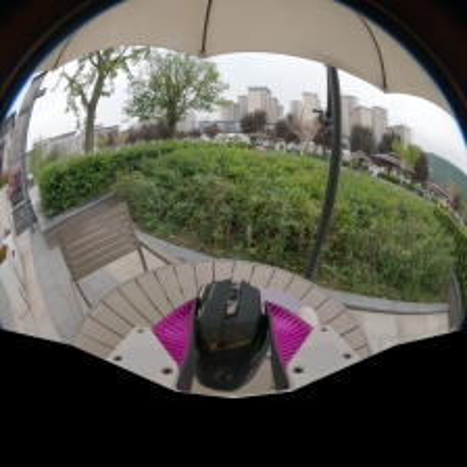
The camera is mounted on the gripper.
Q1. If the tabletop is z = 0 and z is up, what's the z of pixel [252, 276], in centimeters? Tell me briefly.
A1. Its height is 0.0cm.

